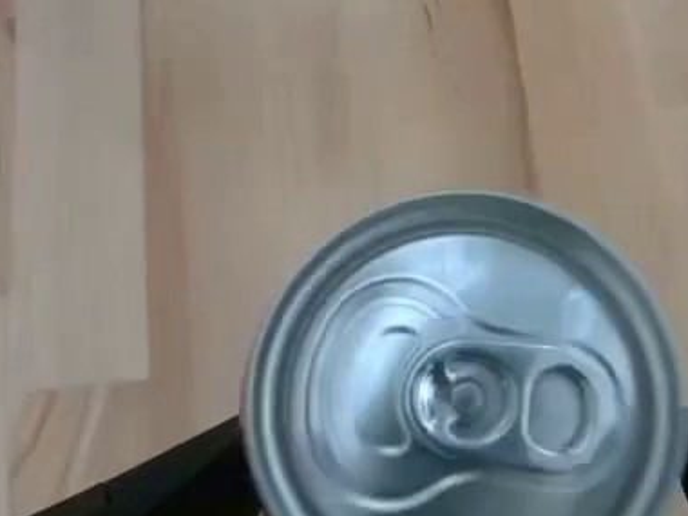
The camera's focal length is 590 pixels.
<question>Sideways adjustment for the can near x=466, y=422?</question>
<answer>Left by 0.4 cm</answer>
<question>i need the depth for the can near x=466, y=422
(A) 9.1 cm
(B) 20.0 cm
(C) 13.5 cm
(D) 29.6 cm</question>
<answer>(A)</answer>
